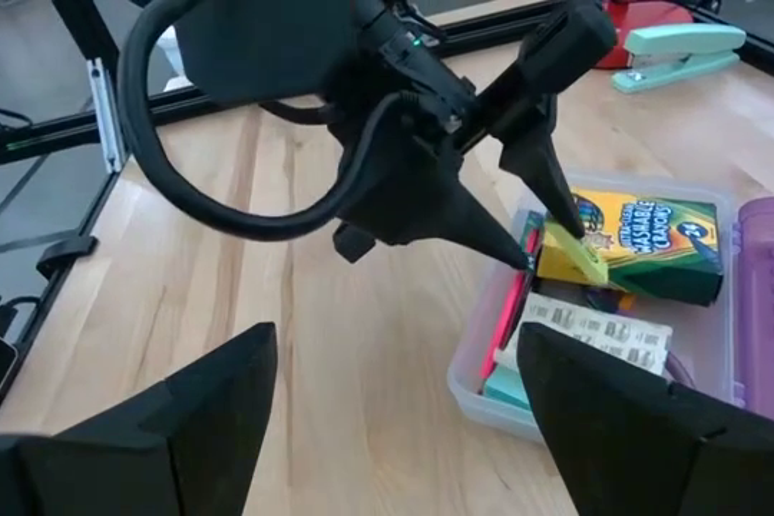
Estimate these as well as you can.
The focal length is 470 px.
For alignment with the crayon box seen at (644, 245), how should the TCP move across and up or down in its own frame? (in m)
0.169 metres right, 0.035 metres down
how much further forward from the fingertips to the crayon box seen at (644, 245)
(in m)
0.173 metres
